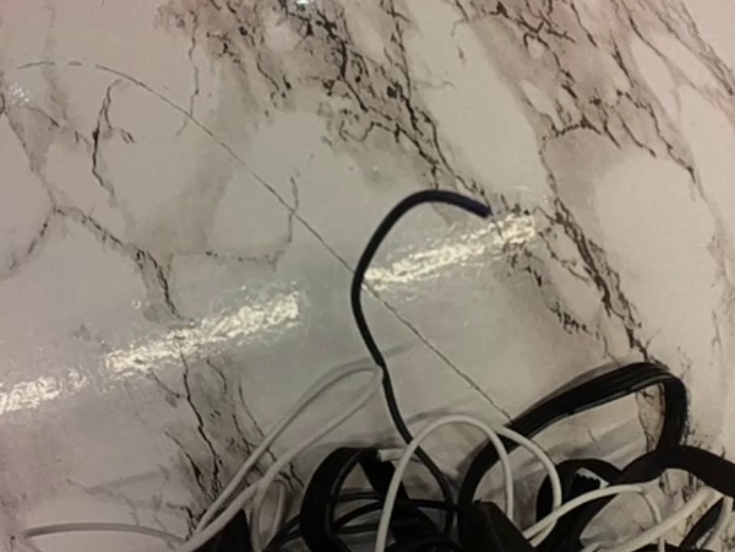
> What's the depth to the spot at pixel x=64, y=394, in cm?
About 11.4 cm
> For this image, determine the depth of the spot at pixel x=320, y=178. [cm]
About 12.2 cm
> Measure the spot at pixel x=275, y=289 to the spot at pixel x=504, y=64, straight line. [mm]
About 87 mm
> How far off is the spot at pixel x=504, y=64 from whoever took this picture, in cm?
About 12.8 cm
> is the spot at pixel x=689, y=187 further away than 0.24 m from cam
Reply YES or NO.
NO
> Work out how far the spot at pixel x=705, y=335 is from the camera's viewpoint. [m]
About 0.128 m
